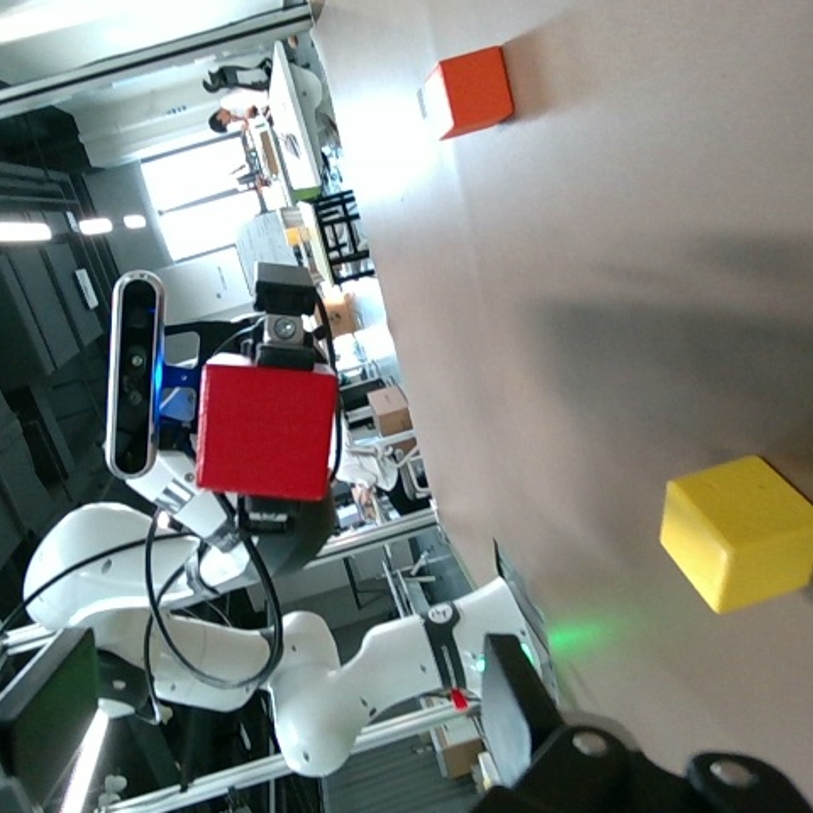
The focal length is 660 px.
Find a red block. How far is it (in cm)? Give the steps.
Pixel: (464, 92)
Edges: (456, 56), (476, 130)
Span in pixels = sqrt((476 - 456)^2 + (130 - 56)^2) = 77 px
Real span: about 5.2 cm
Depth = focal length * real span / span in pixels = 660 * 5.2 / 77 = 44.6 cm
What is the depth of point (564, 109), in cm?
40.5
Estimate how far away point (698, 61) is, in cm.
28.2
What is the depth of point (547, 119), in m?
0.431
